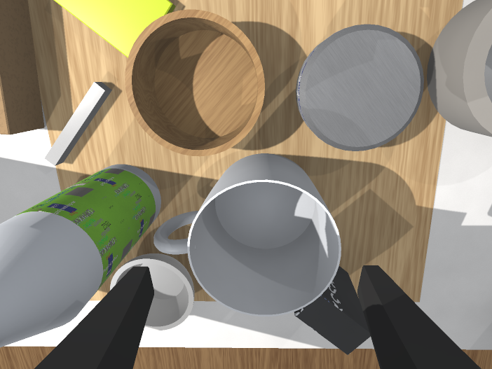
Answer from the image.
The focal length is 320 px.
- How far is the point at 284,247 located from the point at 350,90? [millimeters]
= 145
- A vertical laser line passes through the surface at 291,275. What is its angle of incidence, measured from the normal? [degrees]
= 88
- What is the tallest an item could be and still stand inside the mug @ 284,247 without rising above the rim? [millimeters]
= 83
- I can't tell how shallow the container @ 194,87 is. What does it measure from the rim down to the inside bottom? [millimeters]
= 41
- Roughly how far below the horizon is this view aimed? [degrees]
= 72
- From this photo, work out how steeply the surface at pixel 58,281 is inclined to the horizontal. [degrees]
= 62
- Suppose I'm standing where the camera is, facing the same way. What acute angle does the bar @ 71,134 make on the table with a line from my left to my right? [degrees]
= 50
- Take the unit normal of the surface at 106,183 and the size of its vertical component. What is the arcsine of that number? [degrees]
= 0
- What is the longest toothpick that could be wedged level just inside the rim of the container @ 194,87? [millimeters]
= 85
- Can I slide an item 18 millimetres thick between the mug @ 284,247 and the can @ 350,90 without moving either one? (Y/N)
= Y.
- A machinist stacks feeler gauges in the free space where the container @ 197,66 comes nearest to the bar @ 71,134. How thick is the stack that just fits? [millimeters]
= 31
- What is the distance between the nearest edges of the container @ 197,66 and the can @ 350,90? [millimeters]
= 24
